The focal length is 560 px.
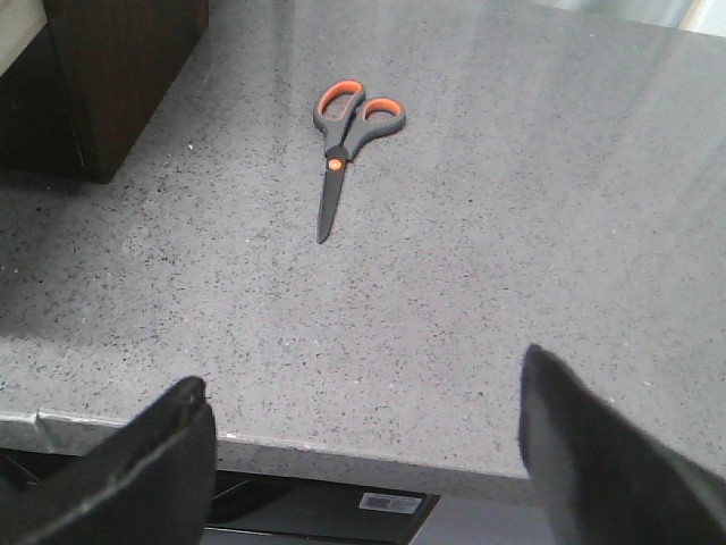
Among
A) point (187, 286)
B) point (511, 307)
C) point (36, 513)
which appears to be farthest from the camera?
point (511, 307)

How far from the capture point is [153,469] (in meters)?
0.085

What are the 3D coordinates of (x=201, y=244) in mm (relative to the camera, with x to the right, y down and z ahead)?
(-104, -10, 369)

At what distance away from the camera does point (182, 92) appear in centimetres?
47.8

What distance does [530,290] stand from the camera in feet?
1.256

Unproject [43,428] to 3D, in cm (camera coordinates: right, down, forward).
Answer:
(-16.1, 8.6, 28.7)

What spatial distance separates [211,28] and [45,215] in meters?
0.283

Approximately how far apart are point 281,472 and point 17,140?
27.1cm

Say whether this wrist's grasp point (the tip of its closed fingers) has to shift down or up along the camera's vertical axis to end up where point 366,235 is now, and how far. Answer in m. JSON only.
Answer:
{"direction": "up", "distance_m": 0.049}

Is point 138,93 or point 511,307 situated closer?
point 511,307

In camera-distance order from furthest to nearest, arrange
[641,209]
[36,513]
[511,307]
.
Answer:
[641,209] > [511,307] > [36,513]

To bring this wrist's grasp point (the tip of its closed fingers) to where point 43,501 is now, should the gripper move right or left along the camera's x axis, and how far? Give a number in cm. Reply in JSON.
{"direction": "left", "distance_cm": 4.3}

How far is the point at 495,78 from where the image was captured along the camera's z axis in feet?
1.881

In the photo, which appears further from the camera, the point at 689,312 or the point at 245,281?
the point at 689,312

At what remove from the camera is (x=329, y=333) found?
33.6 centimetres

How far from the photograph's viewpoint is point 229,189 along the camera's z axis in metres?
0.408

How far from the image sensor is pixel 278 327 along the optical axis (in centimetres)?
33.4

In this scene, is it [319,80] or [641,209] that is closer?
[641,209]

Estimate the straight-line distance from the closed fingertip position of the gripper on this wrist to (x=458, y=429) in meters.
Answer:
0.206

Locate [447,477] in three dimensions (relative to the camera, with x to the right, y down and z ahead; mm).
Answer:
(47, 117, 301)

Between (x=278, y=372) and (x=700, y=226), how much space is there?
36.2 centimetres

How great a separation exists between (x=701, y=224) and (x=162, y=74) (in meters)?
0.455

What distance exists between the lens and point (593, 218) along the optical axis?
1.455 ft

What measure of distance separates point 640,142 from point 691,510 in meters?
0.534

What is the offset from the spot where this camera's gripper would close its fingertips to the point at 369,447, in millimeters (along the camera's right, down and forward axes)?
(2, 67, 176)

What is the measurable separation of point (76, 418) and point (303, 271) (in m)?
0.152

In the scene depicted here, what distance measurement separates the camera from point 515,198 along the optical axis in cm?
44.8
